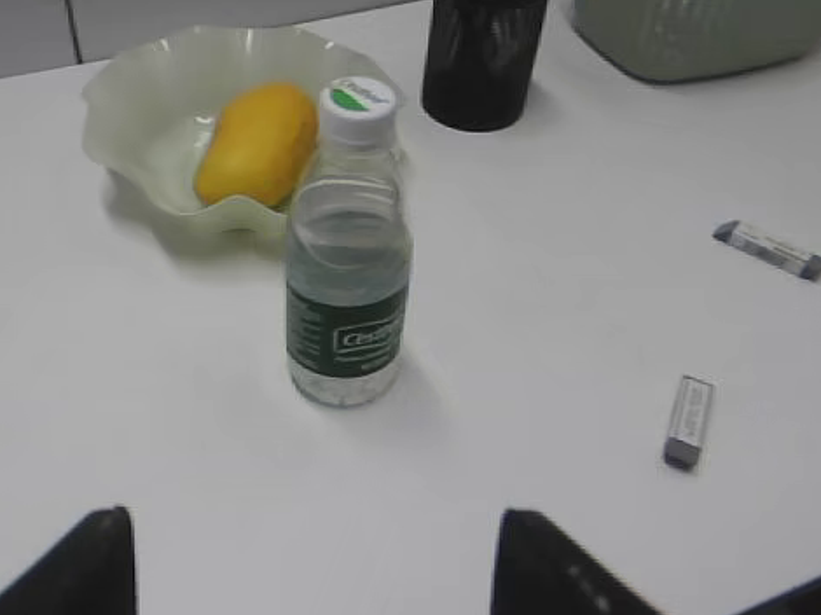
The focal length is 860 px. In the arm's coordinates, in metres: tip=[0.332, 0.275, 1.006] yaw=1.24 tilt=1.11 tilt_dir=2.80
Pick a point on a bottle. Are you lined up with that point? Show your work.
Bottle: at (346, 268)
Spot straight below the gripper: below the image
Gap right in the image ≈ 0.025 m
Gap up in the image ≈ 0.221 m
Image right, in the arm's axes = (cos(yaw), sin(yaw)) = (cos(1.24), sin(1.24)) = (0.325, 0.946)
Image up, in the arm's axes = (-sin(yaw), cos(yaw)) = (-0.946, 0.325)
Move = gap right × image right + gap up × image up = 0.025 × (0.325, 0.946) + 0.221 × (-0.946, 0.325) = (-0.201, 0.095) m
New position = tip + move = (0.332, 0.275) + (-0.201, 0.095) = (0.131, 0.370) m
Distance to move = √((-0.201)² + 0.095²) = 0.222 m
Lined up (within 0.02 m)? 0.222 ≥ 0.02, so no
